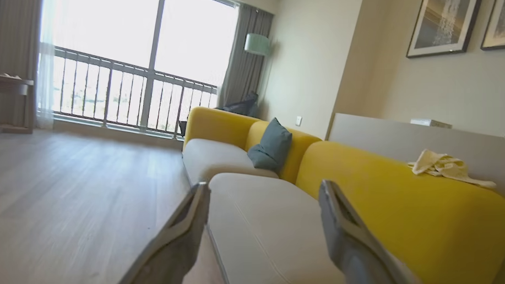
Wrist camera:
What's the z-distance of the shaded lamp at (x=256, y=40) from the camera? The shaded lamp at (x=256, y=40) sits about 328.7 cm away.
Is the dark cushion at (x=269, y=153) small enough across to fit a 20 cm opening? No
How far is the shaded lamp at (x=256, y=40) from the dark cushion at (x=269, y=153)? They're about 193.4 cm apart.
